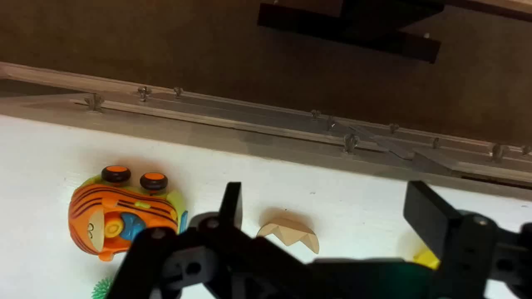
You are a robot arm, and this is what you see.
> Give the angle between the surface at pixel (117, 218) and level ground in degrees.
46 degrees
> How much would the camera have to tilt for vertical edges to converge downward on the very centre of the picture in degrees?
14 degrees
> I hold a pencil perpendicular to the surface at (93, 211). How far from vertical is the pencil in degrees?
17 degrees
